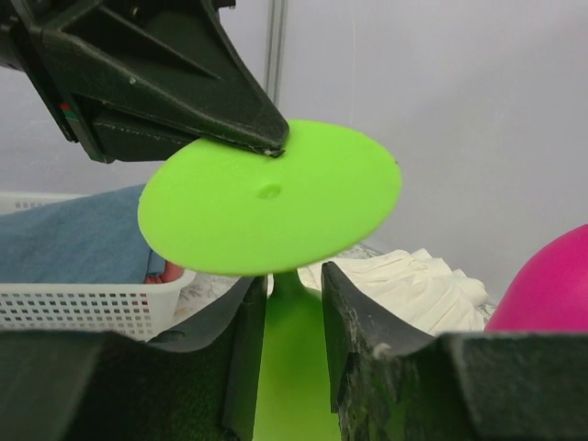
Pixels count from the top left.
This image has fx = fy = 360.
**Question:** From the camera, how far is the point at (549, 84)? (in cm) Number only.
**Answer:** 51.0

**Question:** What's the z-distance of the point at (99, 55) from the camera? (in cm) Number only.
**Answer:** 11.4

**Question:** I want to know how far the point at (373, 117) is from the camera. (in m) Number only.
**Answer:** 0.710

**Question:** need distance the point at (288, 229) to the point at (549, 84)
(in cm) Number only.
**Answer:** 59.0

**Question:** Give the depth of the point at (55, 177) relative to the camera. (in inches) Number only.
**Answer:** 23.6

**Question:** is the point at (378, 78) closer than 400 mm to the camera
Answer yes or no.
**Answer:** No.

